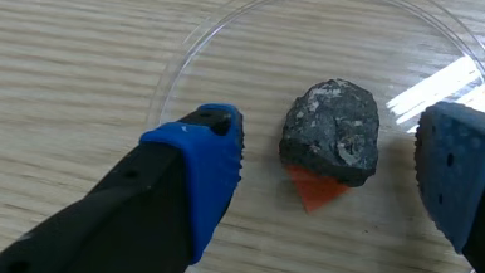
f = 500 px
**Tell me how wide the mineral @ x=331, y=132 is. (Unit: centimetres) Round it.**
My estimate is 2 centimetres.

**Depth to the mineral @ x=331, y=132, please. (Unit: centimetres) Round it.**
The mineral @ x=331, y=132 sits about 11 centimetres away.

